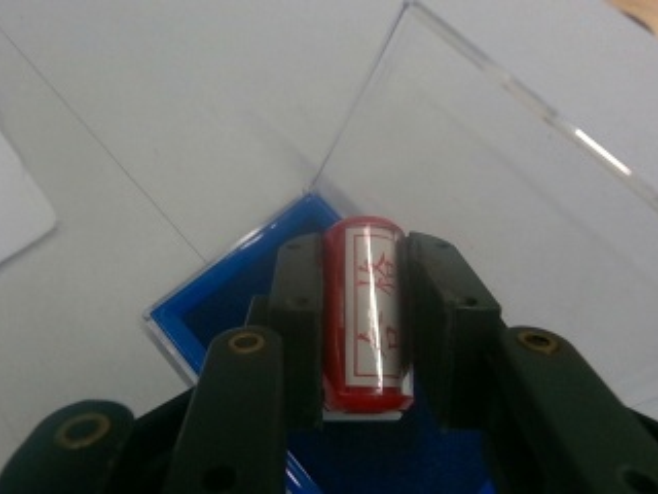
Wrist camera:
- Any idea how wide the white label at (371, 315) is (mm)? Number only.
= 10
